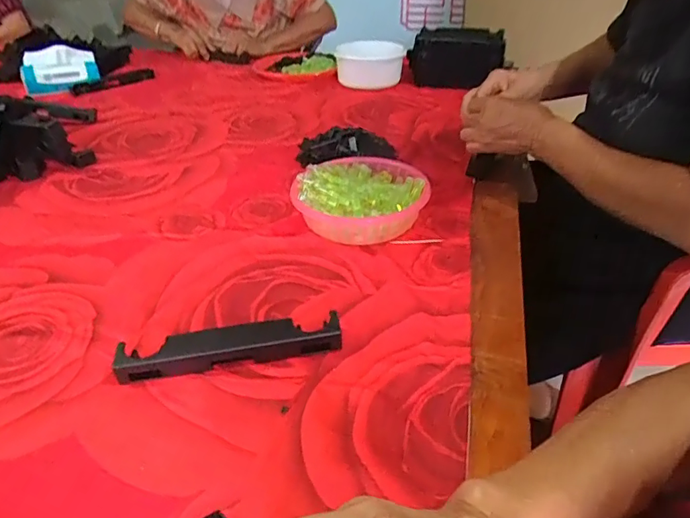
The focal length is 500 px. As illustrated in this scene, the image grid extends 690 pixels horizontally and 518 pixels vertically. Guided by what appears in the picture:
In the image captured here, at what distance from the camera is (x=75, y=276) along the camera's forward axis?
1.818 feet

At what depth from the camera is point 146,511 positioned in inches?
13.37

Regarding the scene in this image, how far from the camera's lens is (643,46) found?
62.8 centimetres

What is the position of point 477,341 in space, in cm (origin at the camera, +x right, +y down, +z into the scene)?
(12.6, 7.8, 47.3)

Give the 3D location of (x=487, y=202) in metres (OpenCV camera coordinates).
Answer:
(0.192, -0.077, 0.675)

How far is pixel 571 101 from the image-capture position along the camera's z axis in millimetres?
858

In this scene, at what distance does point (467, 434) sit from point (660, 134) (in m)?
0.418

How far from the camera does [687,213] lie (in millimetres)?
505

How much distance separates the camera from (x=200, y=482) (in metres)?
0.357

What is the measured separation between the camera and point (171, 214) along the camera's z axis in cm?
64.7

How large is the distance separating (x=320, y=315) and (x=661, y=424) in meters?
0.287

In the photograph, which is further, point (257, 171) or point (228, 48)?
point (228, 48)

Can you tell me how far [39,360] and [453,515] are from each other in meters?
0.385

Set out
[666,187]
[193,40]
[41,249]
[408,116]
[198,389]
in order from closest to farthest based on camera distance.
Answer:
[198,389] → [666,187] → [41,249] → [408,116] → [193,40]

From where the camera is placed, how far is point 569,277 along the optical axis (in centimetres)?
67.8

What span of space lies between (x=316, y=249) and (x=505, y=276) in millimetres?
216

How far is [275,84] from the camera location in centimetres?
111.9

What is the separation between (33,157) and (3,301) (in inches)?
13.14

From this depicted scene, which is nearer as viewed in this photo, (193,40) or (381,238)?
(381,238)

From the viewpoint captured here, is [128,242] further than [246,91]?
No

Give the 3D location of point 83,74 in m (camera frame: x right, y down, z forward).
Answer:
(-0.560, -0.396, 1.069)

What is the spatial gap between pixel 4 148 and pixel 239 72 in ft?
1.866

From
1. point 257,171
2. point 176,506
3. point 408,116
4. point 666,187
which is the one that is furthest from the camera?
point 408,116
